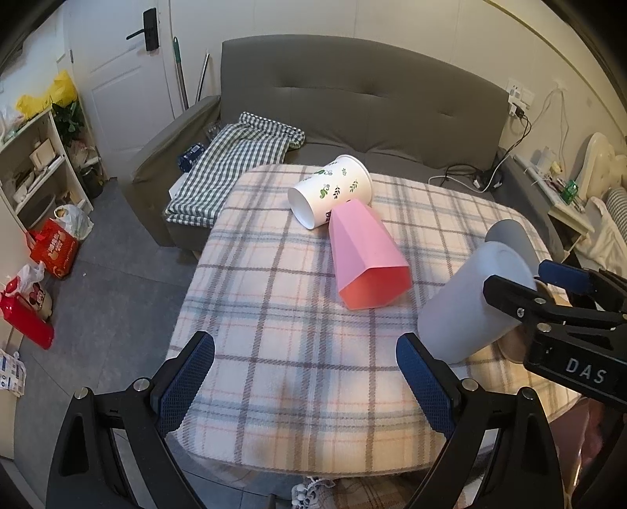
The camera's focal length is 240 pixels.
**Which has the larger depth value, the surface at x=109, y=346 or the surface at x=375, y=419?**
surface at x=109, y=346

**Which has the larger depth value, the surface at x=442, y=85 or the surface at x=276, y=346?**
surface at x=442, y=85

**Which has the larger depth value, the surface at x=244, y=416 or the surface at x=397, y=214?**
surface at x=397, y=214

